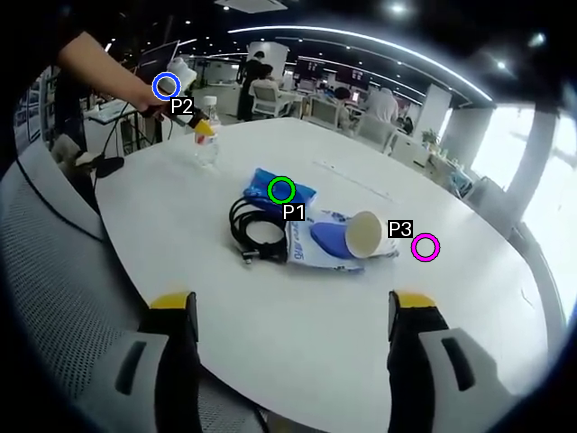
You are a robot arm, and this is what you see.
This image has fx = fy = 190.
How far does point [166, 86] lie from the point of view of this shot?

~25.5 cm.

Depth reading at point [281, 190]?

~38.2 cm.

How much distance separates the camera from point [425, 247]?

~37.5 cm.

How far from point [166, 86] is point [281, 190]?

~33.5 cm.

